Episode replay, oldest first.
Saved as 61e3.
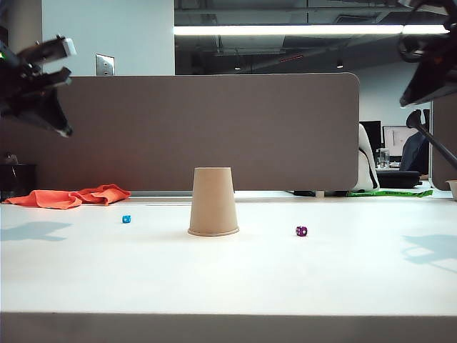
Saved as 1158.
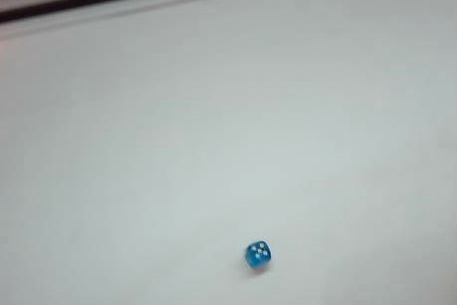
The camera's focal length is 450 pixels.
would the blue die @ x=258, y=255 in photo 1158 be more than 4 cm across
No.
